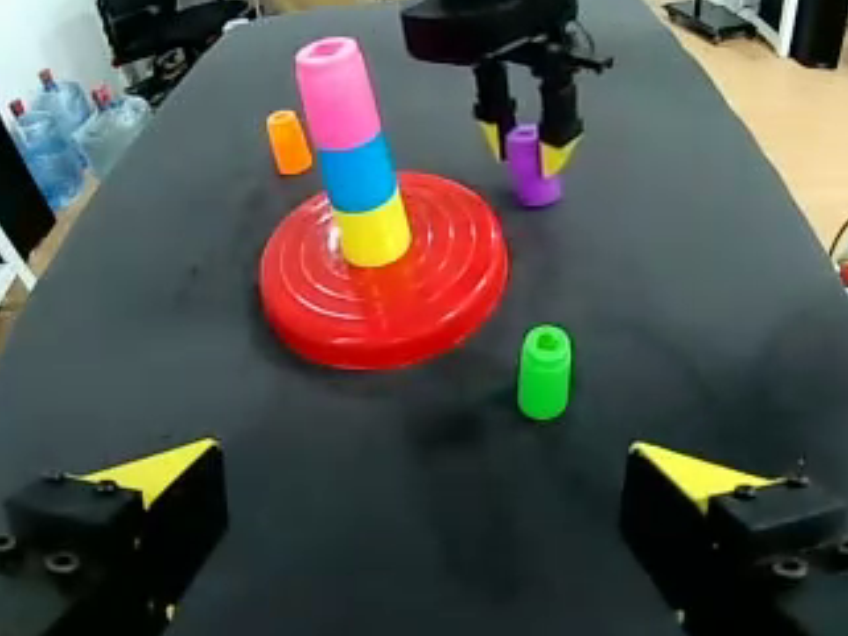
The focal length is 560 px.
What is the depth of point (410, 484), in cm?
27.2
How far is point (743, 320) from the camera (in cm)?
31.4
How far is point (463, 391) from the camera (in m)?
0.310
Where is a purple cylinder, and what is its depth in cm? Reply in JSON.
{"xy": [540, 191], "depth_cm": 41.1}
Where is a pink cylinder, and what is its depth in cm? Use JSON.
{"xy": [334, 80], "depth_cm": 27.8}
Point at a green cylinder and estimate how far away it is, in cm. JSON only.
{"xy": [545, 354], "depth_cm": 25.9}
